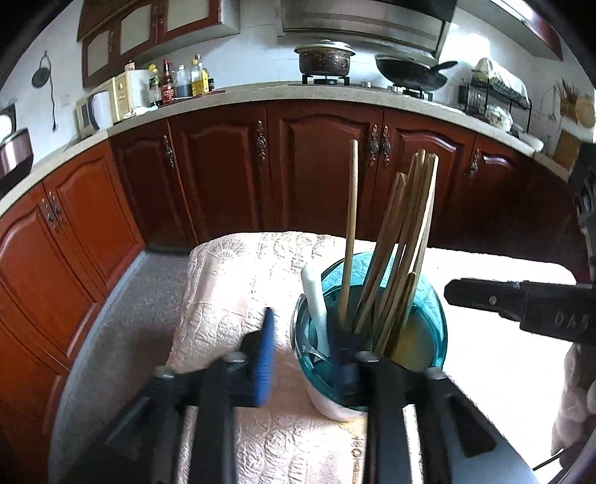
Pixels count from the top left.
Between the surface at column 197, row 137 and the surface at column 172, row 209, what's closest to the camera? Format: JSON
Answer:
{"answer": "surface at column 197, row 137"}
Relative to the surface at column 446, row 213, how far back does the surface at column 164, row 255 sit? Measure in cm. Roughly is fine. Format: JSON
Answer:
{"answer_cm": 36}
the depth at the surface at column 146, row 248? Measure in cm. Roughly is fine. Format: JSON
Answer:
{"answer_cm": 118}
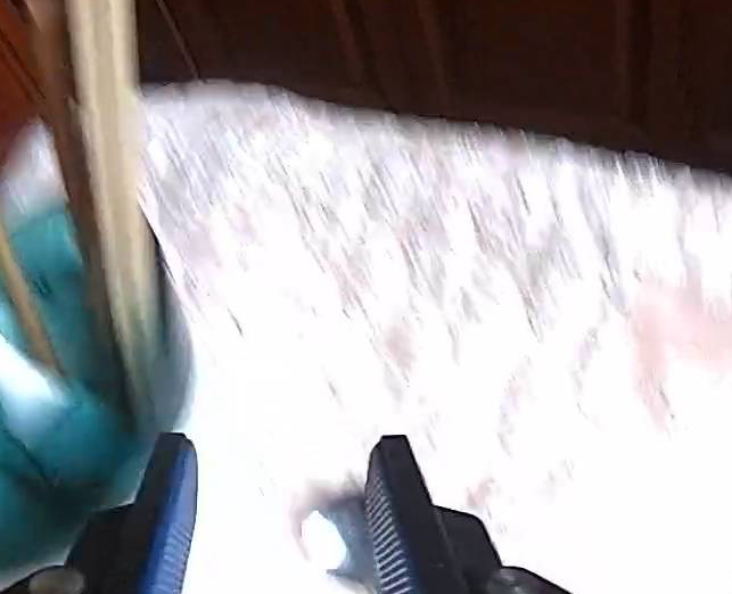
Between the surface at column 671, row 281 and the surface at column 191, row 321, what's closest to the camera? Format: JSON
Answer:
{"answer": "surface at column 671, row 281"}
Relative to the surface at column 239, row 414, how far back does the surface at column 667, row 138 sit? Measure in cm. Roughly is fine. Format: JSON
Answer:
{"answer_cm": 59}
the depth at the surface at column 376, row 245? Measure in cm. Roughly is fine. Format: JSON
Answer:
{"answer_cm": 31}
